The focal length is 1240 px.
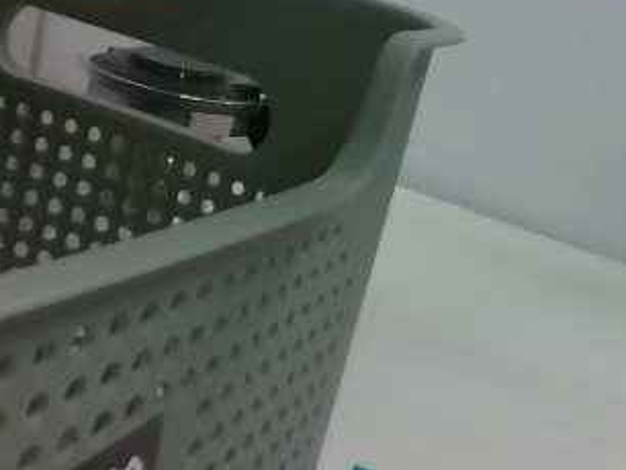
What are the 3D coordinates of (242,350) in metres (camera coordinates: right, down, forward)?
(-0.016, 0.027, 0.291)

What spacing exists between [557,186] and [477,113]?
8.3 centimetres

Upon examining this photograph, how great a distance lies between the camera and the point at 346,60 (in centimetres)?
39.1

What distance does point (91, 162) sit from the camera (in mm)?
454

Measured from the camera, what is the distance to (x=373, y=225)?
353 mm

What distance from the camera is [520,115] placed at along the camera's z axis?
36.14 inches

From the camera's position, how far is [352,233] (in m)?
0.340

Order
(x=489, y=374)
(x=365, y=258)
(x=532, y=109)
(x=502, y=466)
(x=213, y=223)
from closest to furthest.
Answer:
(x=213, y=223)
(x=365, y=258)
(x=502, y=466)
(x=489, y=374)
(x=532, y=109)

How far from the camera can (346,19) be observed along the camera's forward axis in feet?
1.277

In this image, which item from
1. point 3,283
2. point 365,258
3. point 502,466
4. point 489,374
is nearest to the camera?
point 3,283

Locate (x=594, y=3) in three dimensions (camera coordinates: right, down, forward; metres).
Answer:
(0.201, -0.166, 0.876)

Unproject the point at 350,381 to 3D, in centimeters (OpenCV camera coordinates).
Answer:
(1.8, 7.0, 59.6)

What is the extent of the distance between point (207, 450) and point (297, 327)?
0.045 metres

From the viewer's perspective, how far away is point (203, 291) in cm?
26.2

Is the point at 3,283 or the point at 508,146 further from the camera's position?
the point at 508,146

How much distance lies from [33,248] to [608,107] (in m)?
0.534

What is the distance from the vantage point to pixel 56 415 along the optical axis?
22.8cm

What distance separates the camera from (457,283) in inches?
30.36

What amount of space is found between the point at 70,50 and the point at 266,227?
16.76 inches

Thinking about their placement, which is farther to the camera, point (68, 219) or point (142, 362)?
point (68, 219)

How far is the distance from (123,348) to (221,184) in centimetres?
19.3

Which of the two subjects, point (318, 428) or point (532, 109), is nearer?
point (318, 428)

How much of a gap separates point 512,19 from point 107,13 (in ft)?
1.719
